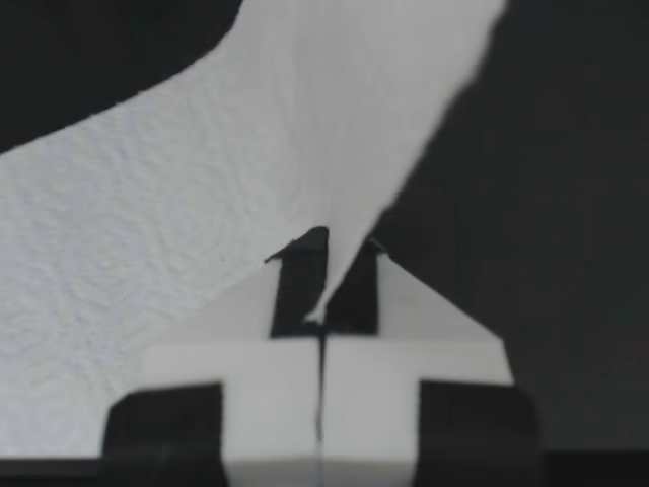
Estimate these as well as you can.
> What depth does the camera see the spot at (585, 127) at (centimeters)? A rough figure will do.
around 24 centimeters
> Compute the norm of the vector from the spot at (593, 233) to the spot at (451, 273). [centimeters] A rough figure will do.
around 6 centimeters
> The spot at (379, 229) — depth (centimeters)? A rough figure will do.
around 23 centimeters
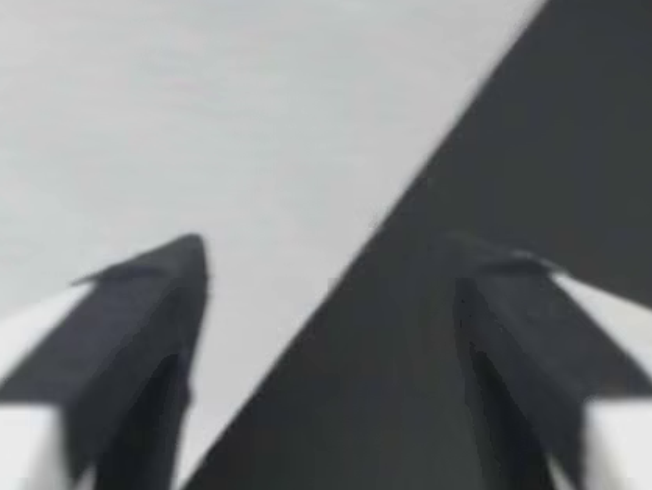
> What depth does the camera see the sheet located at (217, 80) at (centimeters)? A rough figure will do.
around 31 centimeters
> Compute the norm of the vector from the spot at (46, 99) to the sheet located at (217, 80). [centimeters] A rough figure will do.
around 5 centimeters
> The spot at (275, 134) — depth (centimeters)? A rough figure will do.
around 31 centimeters
